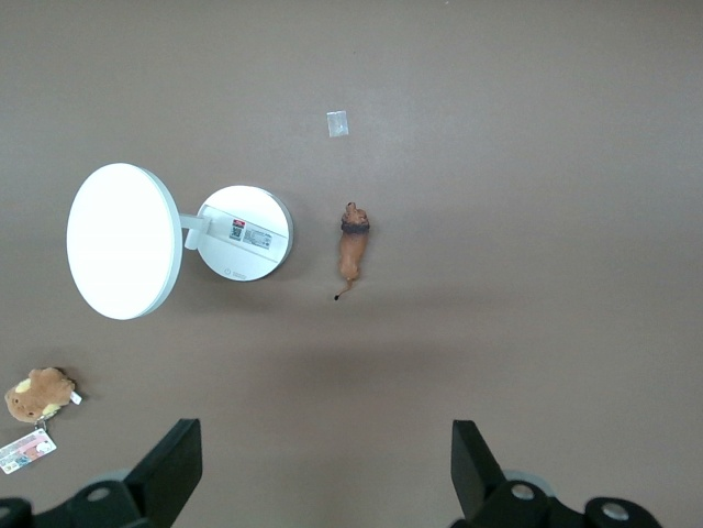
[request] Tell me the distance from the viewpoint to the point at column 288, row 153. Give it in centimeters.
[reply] 53.9 cm, roughly.
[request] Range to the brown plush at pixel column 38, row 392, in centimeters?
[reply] Looks like 56.2 cm.
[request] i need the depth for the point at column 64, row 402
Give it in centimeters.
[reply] Looks like 57.5 cm.
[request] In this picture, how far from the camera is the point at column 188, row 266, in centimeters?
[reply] 56.4 cm or so.
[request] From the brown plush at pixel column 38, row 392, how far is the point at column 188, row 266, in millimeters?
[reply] Roughly 260 mm in a straight line.
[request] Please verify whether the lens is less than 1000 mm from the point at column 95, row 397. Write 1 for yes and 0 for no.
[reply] 1
